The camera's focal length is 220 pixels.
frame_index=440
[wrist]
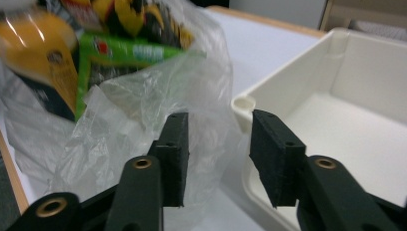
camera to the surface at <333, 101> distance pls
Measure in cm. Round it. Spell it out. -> Twenty-eight centimetres.
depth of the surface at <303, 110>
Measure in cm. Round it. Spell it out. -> Twenty-seven centimetres.
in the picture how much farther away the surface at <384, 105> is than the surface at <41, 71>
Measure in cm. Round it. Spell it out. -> Eight centimetres.
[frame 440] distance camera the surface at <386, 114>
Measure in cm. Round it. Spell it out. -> Twenty-five centimetres.
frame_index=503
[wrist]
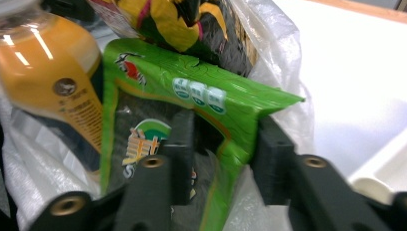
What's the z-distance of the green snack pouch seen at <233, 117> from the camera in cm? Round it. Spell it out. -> Eight centimetres.
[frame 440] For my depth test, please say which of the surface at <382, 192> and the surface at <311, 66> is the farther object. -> The surface at <311, 66>.
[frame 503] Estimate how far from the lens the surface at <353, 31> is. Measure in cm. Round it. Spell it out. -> Thirty-two centimetres.
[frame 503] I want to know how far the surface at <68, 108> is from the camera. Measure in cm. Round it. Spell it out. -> Twelve centimetres.
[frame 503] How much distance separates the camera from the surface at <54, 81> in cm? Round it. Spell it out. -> Eleven centimetres.
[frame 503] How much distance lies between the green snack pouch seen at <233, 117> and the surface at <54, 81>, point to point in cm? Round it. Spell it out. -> Ten centimetres.
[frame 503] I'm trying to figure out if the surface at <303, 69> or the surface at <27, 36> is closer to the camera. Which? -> The surface at <27, 36>.
